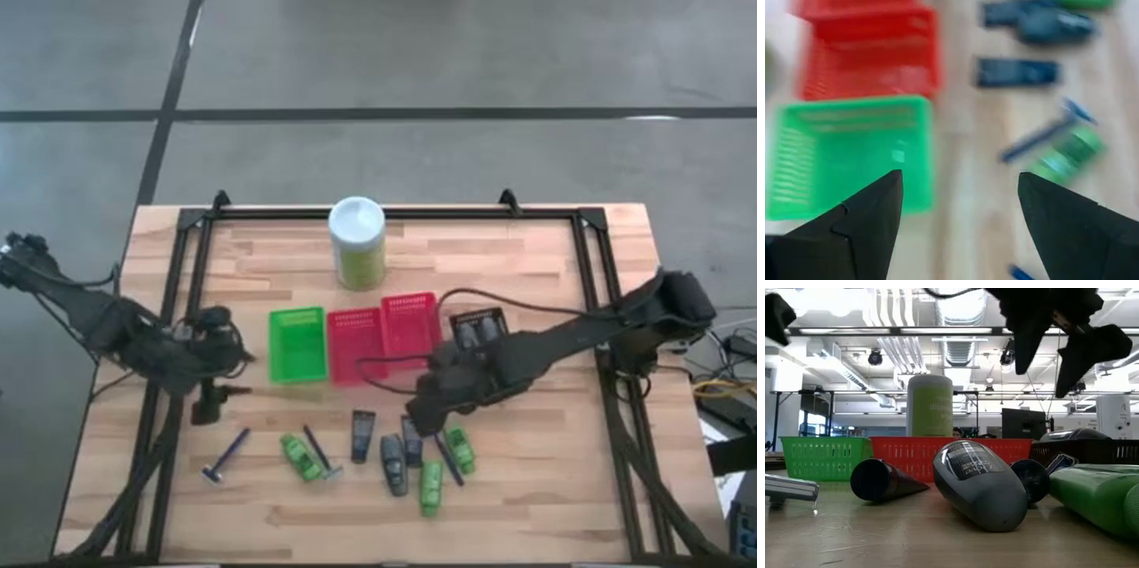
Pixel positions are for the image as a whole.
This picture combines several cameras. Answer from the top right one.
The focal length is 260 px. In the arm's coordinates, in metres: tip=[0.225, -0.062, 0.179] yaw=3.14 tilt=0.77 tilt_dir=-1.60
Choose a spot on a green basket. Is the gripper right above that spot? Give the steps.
Green basket: at (850, 154)
Going straight down, the gripper lands at: (945, 226)
Offset right in the picture ≈ -0.106 m
Offset up in the picture ≈ 0.079 m
Picture right, in the arm's axes = (cos(yaw), sin(yaw)) = (cos(3.14), sin(3.14)) = (-1.000, 0.002)
Picture up, in the arm's axes = (-sin(yaw), cos(yaw)) = (-0.002, -1.000)
Move = offset right × picture right + offset up × picture up = -0.106 × (-1.000, 0.002) + 0.079 × (-0.002, -1.000) = (0.106, -0.079) m
Target = tip + move = (0.225, -0.062) + (0.106, -0.079) = (0.331, -0.141) m
Length of the move = √(0.106² + (-0.079)²) = 0.132 m
Lined up (within 0.02 m)? 0.132 ≥ 0.02, so no
